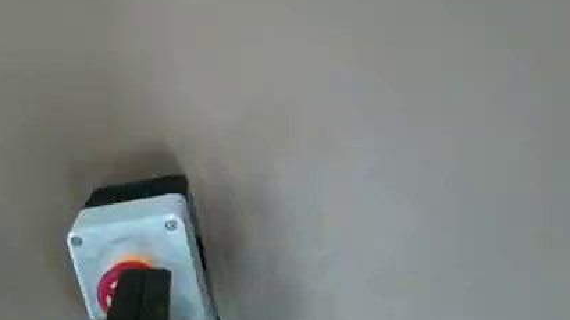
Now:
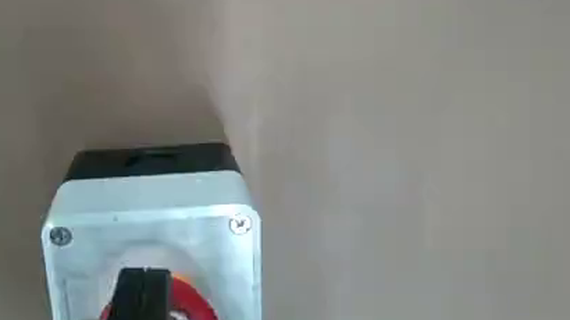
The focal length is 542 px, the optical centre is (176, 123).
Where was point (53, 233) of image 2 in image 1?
[72, 239]
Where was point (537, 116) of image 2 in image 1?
[386, 132]
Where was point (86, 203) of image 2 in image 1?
[91, 221]
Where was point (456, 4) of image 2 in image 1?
[314, 70]
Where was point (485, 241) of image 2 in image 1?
[371, 218]
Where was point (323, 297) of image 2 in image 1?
[266, 266]
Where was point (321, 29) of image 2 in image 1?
[230, 97]
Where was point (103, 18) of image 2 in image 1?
[96, 108]
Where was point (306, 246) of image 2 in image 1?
[248, 234]
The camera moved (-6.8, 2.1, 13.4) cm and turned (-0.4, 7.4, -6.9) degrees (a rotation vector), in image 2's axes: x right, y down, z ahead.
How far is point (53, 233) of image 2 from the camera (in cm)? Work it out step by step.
Same point in image 1: (72, 239)
Lens distortion: small
With the camera's turn undone = (72, 239) rotated by (0.4, -7.4, 6.9) degrees = (-16, 221)
Disparity in x = -16 - 53 = -69 px
Pixels from centre = -16 - 176 = -192 px
Depth = (focal length * move right - pixels from centre * move ahead) / disparity = (542 * (-6.8) - (-192) * 13.4) / (-69) = (-3685.6 - (-2572.8)) / (-69) = -1112.8 / (-69) = 16.1 cm
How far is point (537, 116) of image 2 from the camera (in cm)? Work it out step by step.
Same point in image 1: (386, 132)
Lens distortion: small
With the camera's turn undone = (386, 132) rotated by (0.4, -7.4, 6.9) degrees = (307, 148)
Disparity in x = 307 - 537 = -230 px
Pixels from centre = 307 - 176 = 131 px
Depth = (focal length * move right - pixels from centre * move ahead) / disparity = (542 * (-6.8) - 131 * 13.4) / (-230) = (-3685.6 - 1755.4) / (-230) = -5441 / (-230) = 23.7 cm
